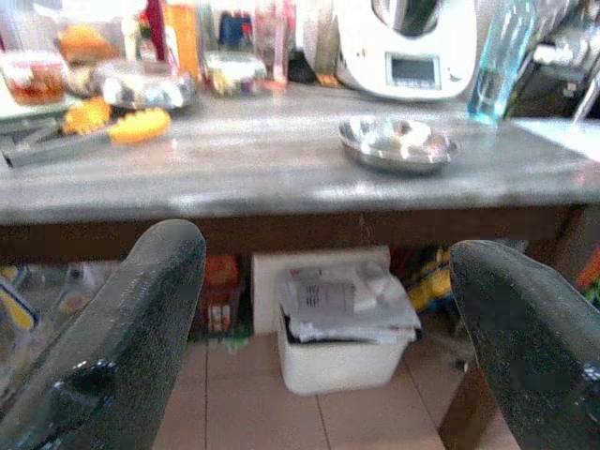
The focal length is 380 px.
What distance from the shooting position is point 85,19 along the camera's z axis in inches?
29.17

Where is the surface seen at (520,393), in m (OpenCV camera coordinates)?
(0.042, 0.033, 0.073)

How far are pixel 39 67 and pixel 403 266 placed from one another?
94.8cm

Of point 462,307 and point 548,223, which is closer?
point 462,307

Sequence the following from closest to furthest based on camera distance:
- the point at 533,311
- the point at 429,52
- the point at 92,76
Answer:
the point at 533,311
the point at 92,76
the point at 429,52

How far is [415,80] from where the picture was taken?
772 mm

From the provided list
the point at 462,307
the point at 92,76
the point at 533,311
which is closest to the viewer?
the point at 533,311

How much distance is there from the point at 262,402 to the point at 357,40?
87.3 centimetres

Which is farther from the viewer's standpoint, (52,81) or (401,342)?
(401,342)

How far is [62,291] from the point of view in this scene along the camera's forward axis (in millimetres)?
902

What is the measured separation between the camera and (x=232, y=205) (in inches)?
14.72

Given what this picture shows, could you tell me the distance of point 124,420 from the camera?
61 millimetres

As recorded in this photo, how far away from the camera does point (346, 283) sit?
0.971 m

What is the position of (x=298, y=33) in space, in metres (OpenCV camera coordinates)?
(-0.010, -0.437, 0.871)

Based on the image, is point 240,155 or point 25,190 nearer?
point 25,190

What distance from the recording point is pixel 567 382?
61mm

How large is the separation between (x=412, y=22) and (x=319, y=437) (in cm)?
94.3

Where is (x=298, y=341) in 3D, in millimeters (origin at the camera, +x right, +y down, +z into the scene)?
(-10, 267, 860)

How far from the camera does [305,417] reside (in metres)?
0.938

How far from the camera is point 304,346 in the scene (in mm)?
872

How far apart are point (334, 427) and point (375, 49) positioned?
86.6 cm

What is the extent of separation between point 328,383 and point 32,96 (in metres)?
0.875

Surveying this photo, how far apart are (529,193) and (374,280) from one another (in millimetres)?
576
